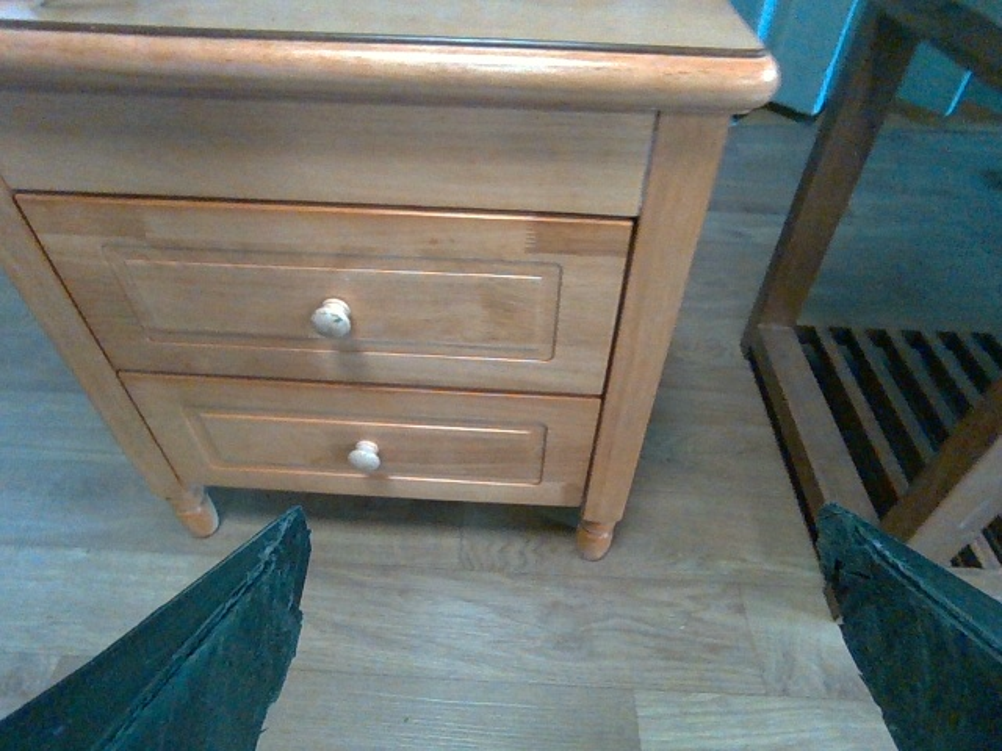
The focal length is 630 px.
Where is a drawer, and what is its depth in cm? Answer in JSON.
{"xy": [227, 431], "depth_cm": 51.6}
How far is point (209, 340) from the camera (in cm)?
44.4
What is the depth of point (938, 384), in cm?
78.4
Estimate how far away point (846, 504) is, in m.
0.63
